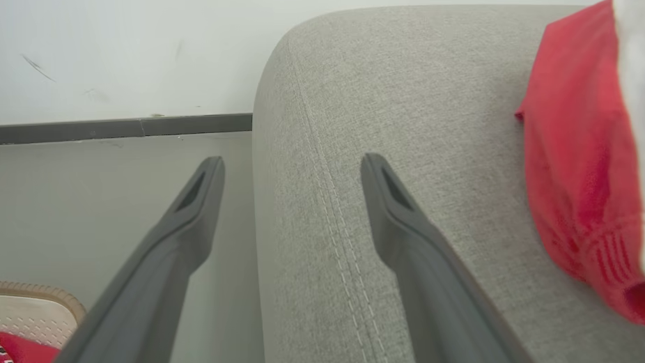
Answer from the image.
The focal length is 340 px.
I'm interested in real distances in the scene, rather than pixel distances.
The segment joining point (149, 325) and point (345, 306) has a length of 12.0 centimeters.
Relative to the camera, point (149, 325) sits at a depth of 6.2 centimeters.
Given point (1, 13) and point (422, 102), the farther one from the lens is point (1, 13).
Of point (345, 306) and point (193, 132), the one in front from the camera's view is point (345, 306).
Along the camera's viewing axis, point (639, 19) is 13.7 centimeters out.
